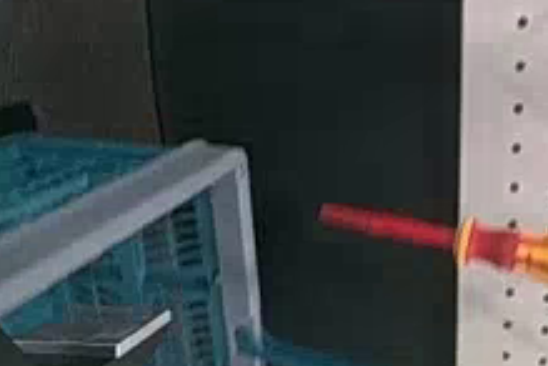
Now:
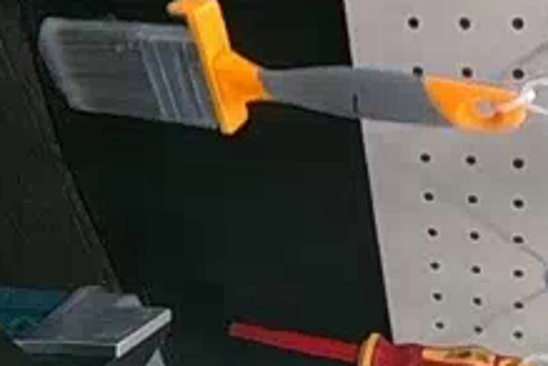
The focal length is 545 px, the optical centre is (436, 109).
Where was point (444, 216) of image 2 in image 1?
[530, 130]
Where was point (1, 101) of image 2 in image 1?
[112, 4]
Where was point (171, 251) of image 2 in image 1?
hidden
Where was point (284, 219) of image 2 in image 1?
[362, 144]
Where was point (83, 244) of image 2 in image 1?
hidden
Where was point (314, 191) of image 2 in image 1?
[397, 113]
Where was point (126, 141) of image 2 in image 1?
[218, 59]
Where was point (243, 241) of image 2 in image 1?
[315, 170]
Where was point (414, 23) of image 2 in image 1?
out of view
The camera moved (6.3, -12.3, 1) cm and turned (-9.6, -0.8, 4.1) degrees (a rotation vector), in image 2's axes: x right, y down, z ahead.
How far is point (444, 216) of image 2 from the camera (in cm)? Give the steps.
Same point in image 1: (530, 130)
Lens distortion: small
With the camera's turn undone = (530, 130) rotated by (9.6, 0.8, -4.1) degrees = (537, 31)
Parallax in y = 31 - 216 = -185 px
Pixels from centre = 31 - 109 = -78 px
Depth = (focal length * move down - pixels from centre * move ahead) / parallax = (545 * (-12.3) - (-78) * 1) / (-185) = (-6703.5 - (-78)) / (-185) = -6625.5 / (-185) = 35.8 cm
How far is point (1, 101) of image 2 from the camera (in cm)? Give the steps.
Same point in image 1: (112, 4)
Lens distortion: too large to triangulate
Depth by eye ≈ 38.0 cm
